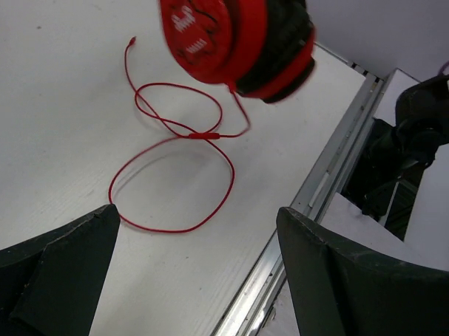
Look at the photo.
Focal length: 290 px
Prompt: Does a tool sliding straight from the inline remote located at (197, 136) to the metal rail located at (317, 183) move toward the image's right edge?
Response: Yes.

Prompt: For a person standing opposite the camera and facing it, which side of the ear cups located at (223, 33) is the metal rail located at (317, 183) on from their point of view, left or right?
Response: Left.

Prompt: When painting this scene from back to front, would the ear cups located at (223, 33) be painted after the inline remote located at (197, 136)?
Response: Yes.

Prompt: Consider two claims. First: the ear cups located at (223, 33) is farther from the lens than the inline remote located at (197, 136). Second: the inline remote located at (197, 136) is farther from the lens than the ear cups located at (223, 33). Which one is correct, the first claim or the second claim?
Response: The second claim.

